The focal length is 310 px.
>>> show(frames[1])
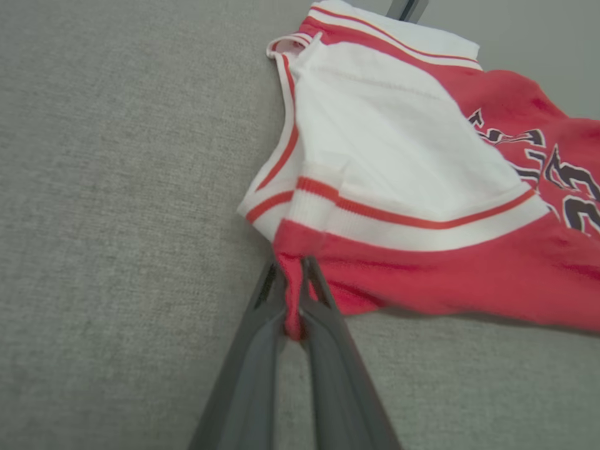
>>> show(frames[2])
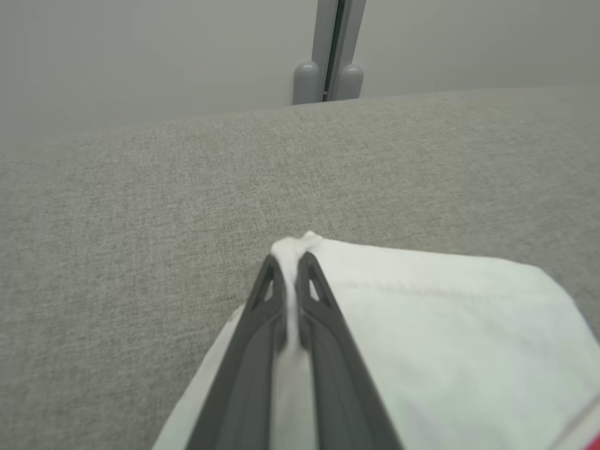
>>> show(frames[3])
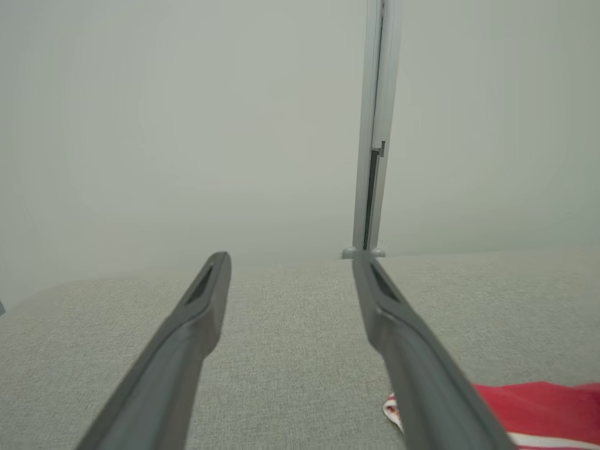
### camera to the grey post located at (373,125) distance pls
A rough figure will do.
27 in

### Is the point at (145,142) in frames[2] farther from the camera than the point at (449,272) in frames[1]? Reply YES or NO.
YES

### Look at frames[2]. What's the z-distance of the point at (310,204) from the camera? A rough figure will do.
6 in

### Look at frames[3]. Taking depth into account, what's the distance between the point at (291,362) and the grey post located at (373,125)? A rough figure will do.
23 in

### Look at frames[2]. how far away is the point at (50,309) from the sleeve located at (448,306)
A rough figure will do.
6 in

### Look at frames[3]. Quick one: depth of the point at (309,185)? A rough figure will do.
29 in

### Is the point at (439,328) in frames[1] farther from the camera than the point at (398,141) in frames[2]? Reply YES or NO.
NO

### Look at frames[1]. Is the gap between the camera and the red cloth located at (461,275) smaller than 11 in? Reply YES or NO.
YES

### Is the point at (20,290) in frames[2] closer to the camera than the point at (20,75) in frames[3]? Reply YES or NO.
YES

